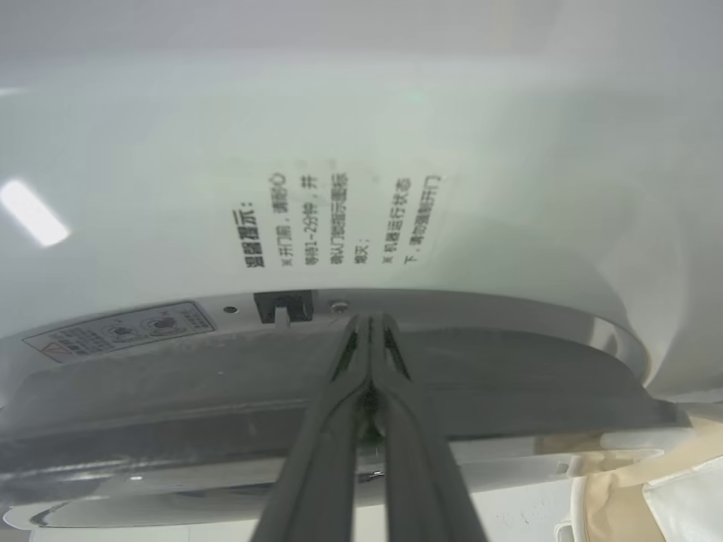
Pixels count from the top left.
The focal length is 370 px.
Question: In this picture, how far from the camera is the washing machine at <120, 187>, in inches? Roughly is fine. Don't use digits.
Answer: Three inches

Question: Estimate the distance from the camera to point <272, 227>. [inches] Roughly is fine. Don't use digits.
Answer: Four inches

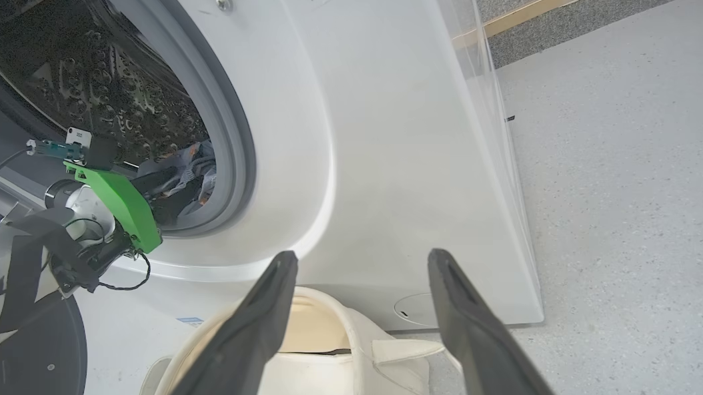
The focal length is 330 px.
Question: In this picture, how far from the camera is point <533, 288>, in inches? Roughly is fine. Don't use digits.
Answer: Thirteen inches

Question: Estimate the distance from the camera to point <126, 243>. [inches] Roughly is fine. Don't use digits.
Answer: Thirteen inches

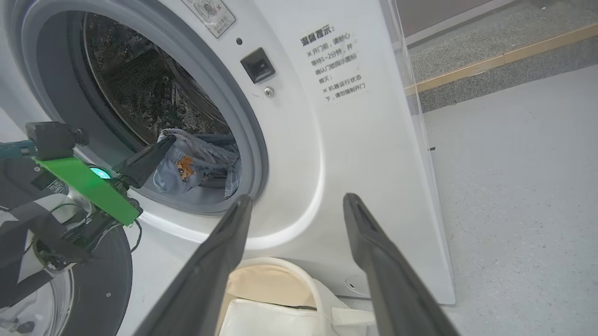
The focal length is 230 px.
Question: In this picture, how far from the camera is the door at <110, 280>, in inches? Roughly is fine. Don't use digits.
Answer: Sixteen inches

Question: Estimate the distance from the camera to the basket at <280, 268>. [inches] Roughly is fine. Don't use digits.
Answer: Fifteen inches

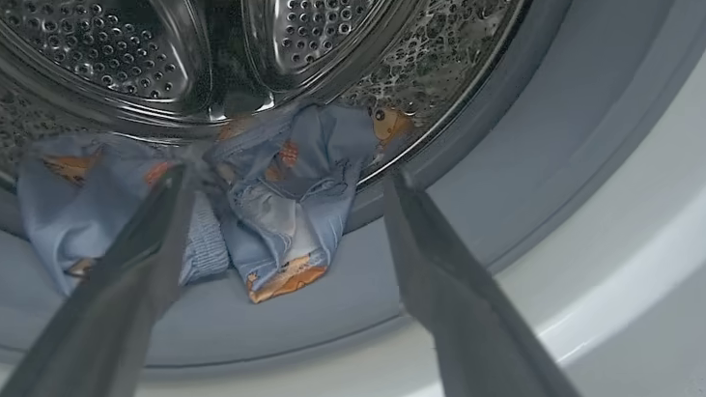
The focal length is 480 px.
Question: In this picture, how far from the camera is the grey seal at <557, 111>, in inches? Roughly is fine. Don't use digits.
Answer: Eight inches

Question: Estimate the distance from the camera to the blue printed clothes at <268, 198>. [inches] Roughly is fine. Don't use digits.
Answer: Ten inches

